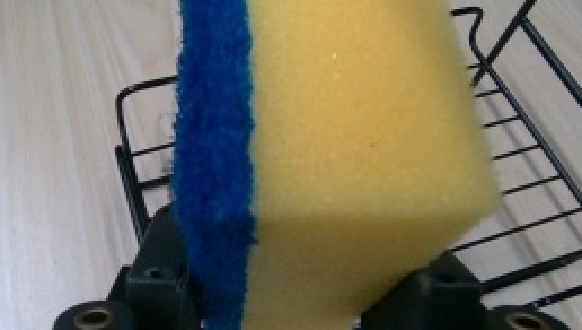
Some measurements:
measured depth of the spot at pixel (517, 53): 33.5 centimeters
camera range to the spot at pixel (567, 143): 30.4 centimeters
d(the spot at pixel (474, 84), the spot at pixel (86, 120)): 22.9 centimeters
depth at the spot at pixel (55, 188): 25.2 centimeters
the spot at pixel (517, 53)–the spot at pixel (486, 62) distance: 6.5 centimeters
the spot at pixel (486, 62) depth value: 28.4 centimeters
